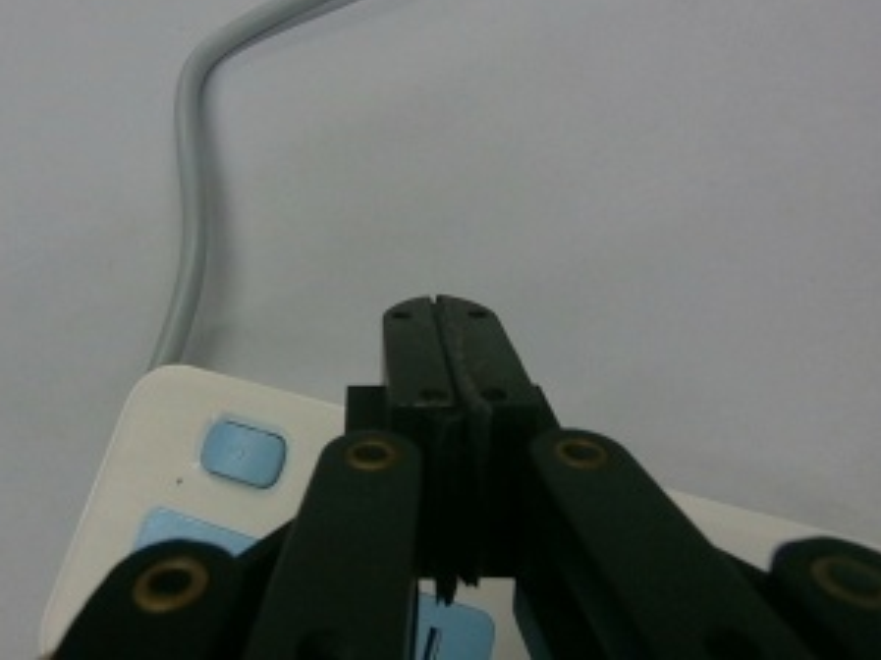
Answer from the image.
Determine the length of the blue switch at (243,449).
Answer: ~0.7 inches
